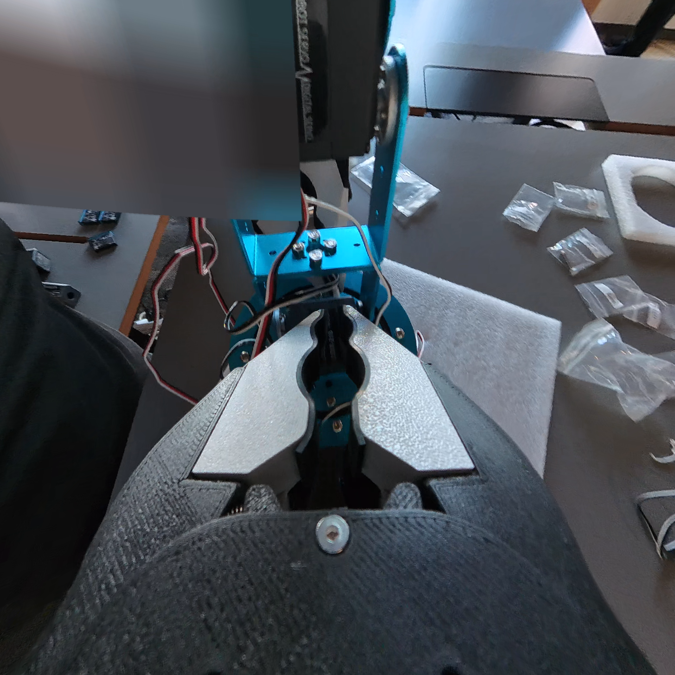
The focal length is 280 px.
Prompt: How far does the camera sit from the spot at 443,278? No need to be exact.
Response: 12 inches

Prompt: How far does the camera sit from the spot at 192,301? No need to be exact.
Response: 11 inches

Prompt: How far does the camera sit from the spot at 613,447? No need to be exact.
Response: 10 inches

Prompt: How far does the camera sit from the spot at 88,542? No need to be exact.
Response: 9 inches

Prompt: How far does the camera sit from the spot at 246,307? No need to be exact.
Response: 7 inches

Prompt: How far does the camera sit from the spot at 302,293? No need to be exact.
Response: 5 inches

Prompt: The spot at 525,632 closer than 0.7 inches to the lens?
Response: no

